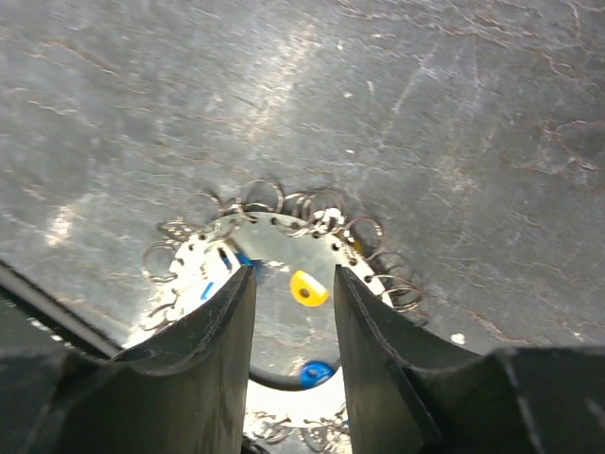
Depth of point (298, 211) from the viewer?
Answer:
It's roughly 8.3 inches from the lens.
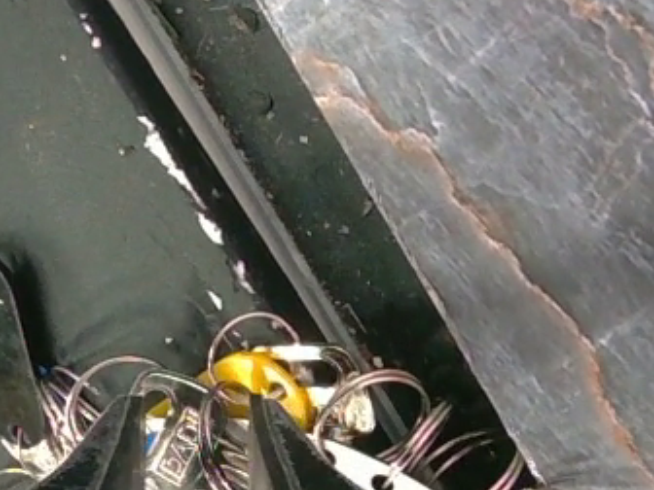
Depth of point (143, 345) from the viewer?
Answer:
It's roughly 6.7 inches from the lens.
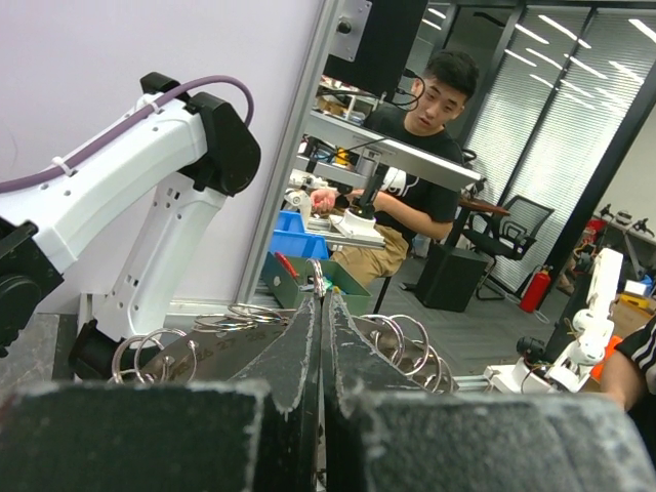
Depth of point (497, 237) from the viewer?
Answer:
It's roughly 165.4 inches from the lens.
